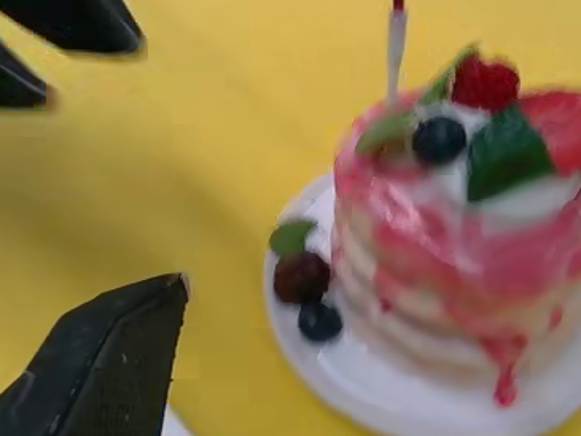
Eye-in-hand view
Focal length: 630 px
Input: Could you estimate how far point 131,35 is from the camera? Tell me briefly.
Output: The scene depth at point 131,35 is 173 mm.
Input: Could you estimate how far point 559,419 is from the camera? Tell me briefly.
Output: The scene depth at point 559,419 is 180 mm.
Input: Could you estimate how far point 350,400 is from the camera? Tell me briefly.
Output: The scene depth at point 350,400 is 188 mm.
